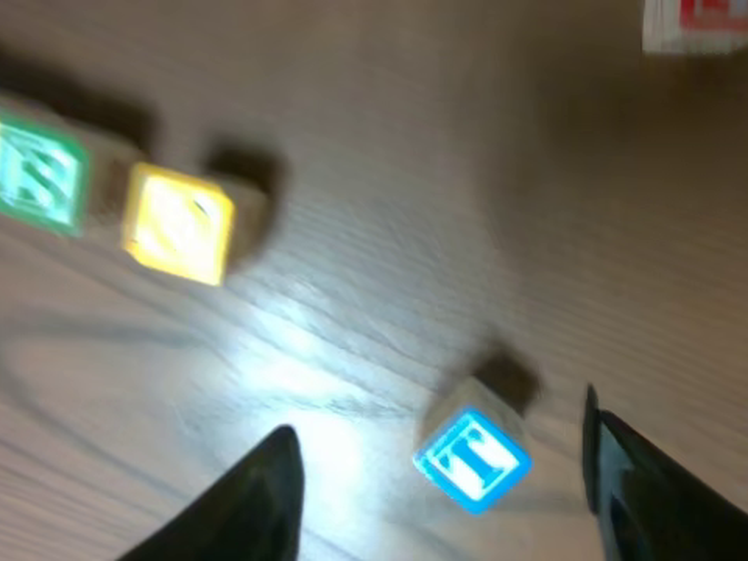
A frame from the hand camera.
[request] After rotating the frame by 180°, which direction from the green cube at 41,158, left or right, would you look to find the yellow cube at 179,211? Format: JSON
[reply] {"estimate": "left"}
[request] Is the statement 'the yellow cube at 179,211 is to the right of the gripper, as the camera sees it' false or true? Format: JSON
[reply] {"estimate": "false"}
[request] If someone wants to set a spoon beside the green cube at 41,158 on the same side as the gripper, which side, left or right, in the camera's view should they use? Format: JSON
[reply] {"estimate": "right"}
